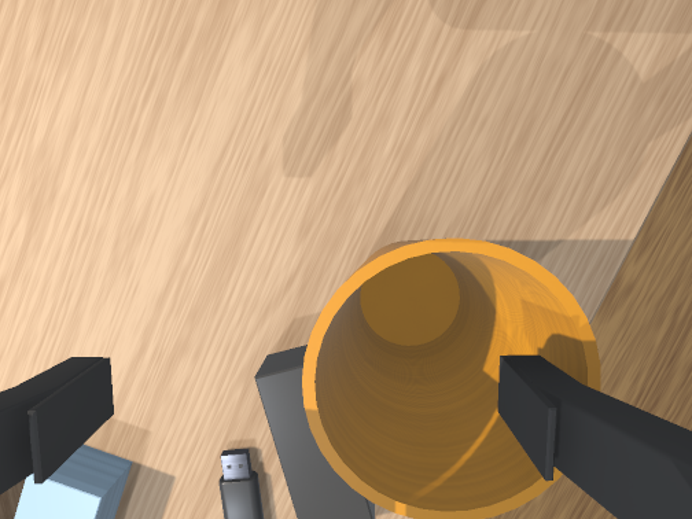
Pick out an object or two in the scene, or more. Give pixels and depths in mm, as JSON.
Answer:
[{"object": "block", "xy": [302, 457], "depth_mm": 186}, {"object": "cup", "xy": [437, 375], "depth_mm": 174}, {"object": "plug", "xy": [242, 508], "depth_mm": 211}]

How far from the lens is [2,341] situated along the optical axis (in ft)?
0.70

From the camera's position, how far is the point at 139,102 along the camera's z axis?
0.20 metres

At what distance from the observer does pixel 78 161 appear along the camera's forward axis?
0.654 feet

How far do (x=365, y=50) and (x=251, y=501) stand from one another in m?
0.20

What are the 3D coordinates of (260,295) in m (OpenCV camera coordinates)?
(-0.038, 0.016, 0.205)

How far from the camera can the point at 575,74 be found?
0.614 feet

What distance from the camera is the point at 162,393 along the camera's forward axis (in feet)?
0.70

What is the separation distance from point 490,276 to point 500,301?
0.01 metres

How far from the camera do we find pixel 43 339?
0.21 metres

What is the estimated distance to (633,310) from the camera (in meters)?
0.87

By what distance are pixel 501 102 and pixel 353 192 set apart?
7.1 centimetres

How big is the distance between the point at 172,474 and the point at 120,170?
0.14 metres

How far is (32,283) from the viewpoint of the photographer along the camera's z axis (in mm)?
208

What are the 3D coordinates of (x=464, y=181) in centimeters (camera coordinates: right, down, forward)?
(5.0, -3.3, 19.5)
